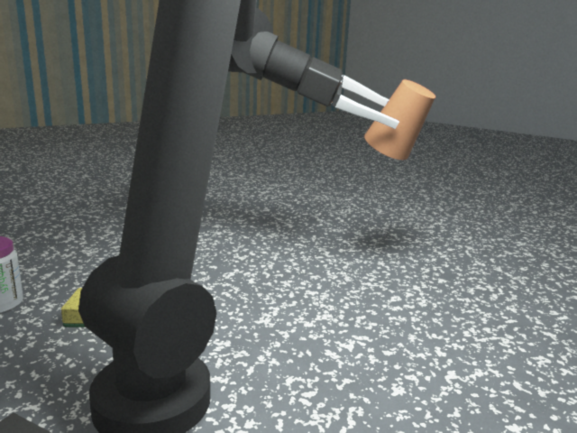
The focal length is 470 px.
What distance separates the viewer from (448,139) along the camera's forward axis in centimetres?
273.7

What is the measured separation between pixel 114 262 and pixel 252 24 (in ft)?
1.37

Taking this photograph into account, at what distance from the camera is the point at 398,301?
31.32 inches

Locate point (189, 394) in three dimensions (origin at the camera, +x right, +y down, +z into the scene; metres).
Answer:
(-0.105, 0.189, 0.500)

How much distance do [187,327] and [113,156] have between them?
5.046 feet

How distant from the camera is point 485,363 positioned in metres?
0.64

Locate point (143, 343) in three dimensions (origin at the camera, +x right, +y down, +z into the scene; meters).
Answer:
(-0.134, 0.117, 0.435)

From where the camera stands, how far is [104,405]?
0.48m

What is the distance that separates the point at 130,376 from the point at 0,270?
13.30 inches

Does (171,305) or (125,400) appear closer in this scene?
(171,305)

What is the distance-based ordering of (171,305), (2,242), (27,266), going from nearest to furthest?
(171,305)
(2,242)
(27,266)

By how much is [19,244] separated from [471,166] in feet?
5.51

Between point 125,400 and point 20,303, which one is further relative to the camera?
point 20,303

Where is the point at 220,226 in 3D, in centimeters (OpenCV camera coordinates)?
(-16.1, 2.5, 111.7)

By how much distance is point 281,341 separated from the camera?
66.6 cm

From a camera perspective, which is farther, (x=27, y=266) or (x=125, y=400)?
(x=27, y=266)

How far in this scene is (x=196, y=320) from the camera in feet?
1.58

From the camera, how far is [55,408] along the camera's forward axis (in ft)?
1.71

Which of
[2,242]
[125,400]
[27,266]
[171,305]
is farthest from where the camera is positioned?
[27,266]

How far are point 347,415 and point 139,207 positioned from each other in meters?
0.32

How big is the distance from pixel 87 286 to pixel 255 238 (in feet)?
1.90

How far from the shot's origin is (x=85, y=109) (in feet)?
8.77

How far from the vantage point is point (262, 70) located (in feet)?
2.47
